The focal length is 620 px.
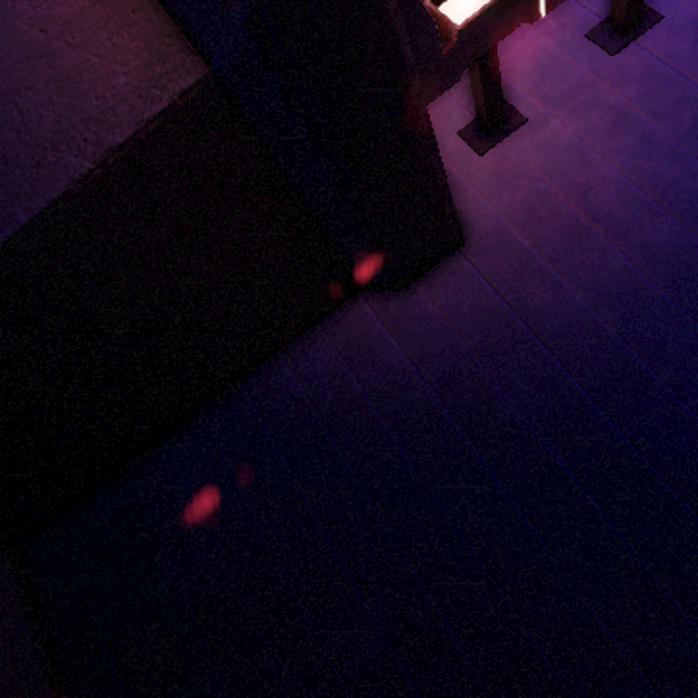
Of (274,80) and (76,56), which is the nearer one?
(274,80)

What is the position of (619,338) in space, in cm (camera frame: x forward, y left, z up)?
(534, -222, 7)

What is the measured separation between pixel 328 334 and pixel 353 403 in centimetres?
78

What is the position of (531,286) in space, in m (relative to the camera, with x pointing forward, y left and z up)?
(5.72, -1.61, 0.55)

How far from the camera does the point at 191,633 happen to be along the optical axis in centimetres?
555

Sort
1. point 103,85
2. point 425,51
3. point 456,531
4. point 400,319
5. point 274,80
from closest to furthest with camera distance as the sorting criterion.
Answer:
point 274,80 → point 103,85 → point 425,51 → point 456,531 → point 400,319

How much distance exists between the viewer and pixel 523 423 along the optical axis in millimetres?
5334

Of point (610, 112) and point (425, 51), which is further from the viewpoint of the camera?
point (610, 112)

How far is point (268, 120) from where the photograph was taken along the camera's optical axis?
3.89m

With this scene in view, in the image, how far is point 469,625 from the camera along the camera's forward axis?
4.92 metres

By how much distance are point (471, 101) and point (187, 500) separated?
500 cm

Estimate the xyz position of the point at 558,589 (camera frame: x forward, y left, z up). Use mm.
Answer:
(4831, -1589, -1856)

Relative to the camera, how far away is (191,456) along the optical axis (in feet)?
20.3

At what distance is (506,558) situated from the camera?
5.01 meters

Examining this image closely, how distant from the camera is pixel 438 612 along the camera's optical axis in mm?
5014

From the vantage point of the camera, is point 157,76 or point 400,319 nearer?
point 157,76

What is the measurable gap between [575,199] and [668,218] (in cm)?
77

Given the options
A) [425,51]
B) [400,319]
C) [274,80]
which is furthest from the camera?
[400,319]

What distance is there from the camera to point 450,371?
5674 millimetres

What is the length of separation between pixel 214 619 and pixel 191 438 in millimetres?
1772

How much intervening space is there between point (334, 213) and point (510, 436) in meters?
2.37

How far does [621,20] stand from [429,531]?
16.6 ft

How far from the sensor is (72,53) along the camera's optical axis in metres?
4.03
